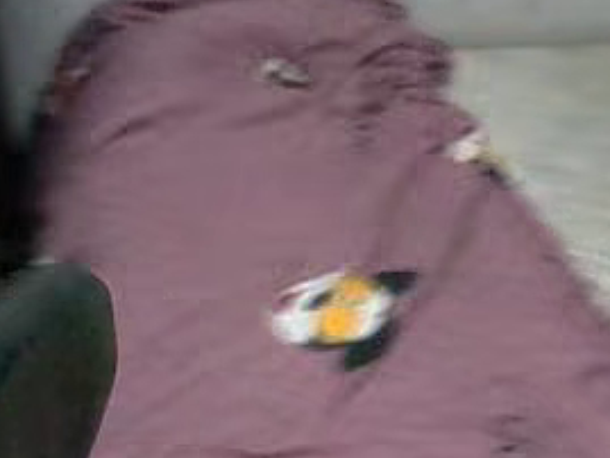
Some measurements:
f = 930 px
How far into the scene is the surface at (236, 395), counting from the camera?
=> Looks like 65.0 cm.
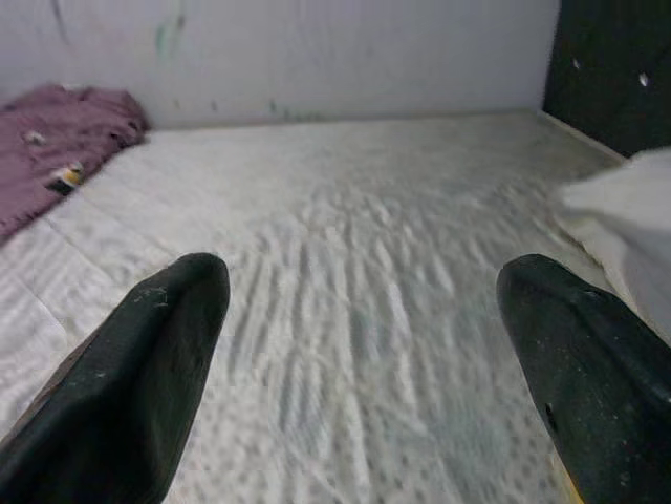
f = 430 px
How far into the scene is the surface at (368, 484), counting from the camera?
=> Looks like 35.1 cm.
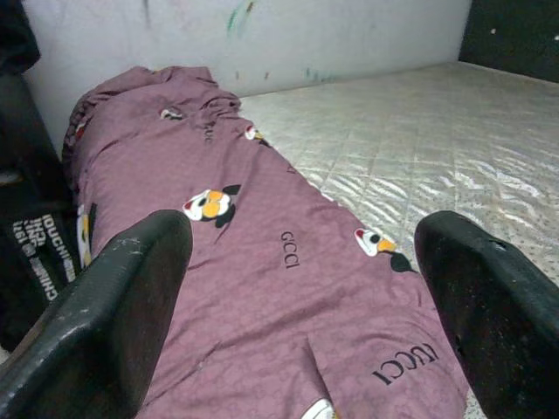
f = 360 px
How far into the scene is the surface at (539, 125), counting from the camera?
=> Looks like 103.5 cm.
